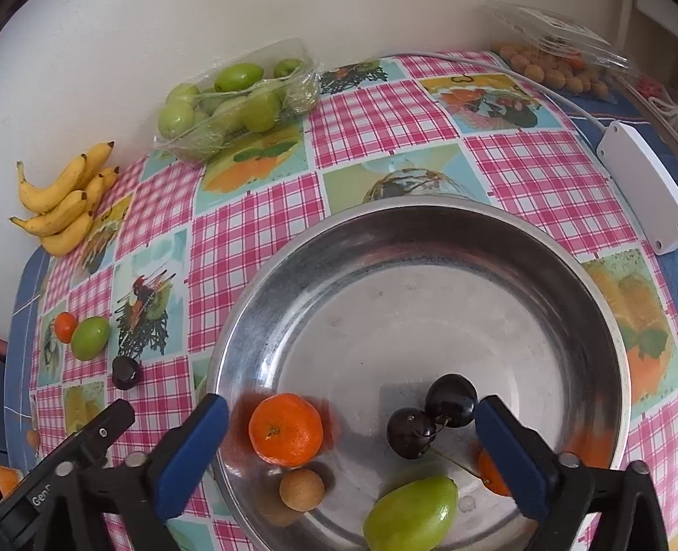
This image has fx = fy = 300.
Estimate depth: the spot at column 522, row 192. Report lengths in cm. 18.6
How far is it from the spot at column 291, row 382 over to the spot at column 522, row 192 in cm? 21.1
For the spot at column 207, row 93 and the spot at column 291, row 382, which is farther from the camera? spot at column 207, row 93
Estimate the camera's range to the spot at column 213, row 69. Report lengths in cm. 27.5
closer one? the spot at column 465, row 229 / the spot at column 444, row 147 spot at column 465, row 229
